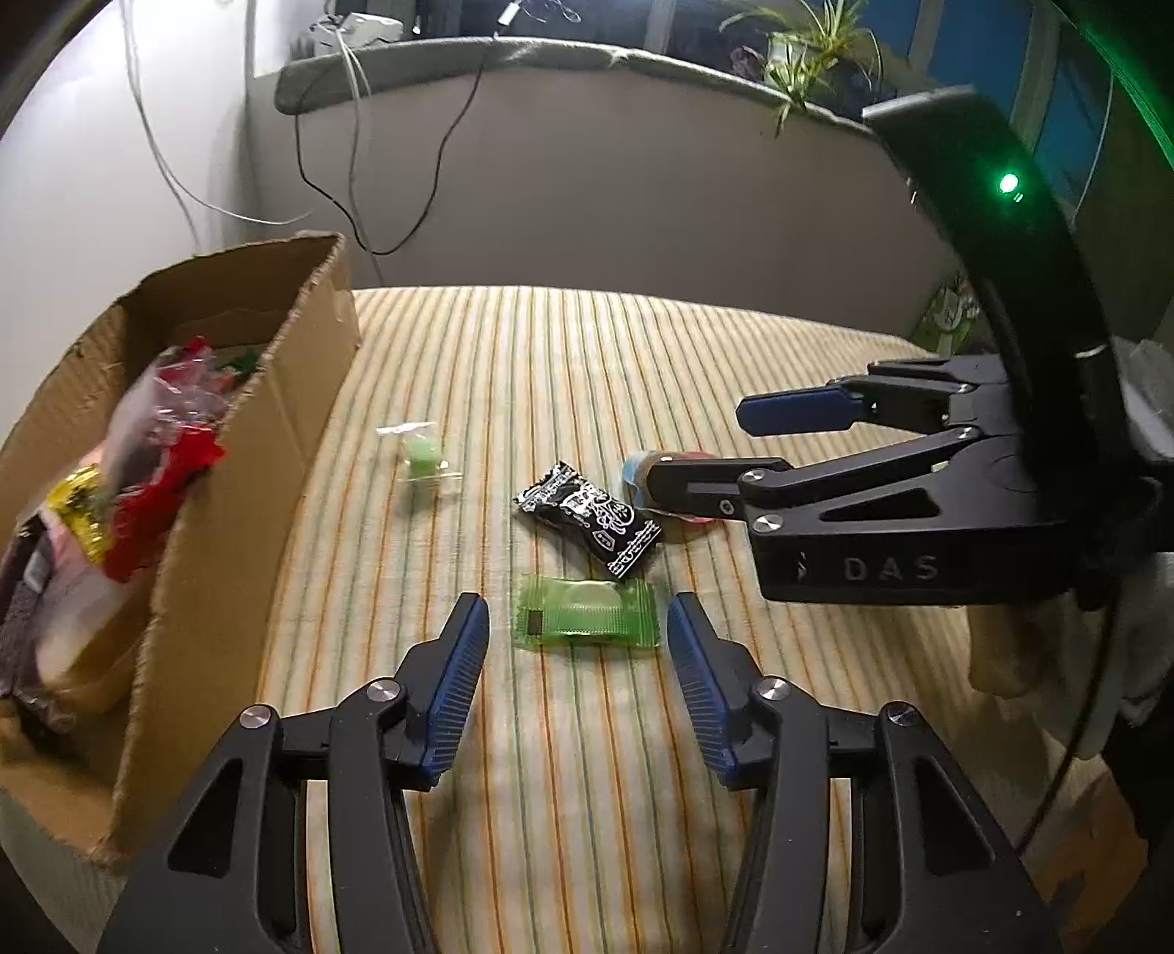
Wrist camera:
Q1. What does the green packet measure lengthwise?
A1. Around 0.047 m

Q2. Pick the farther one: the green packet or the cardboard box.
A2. The cardboard box

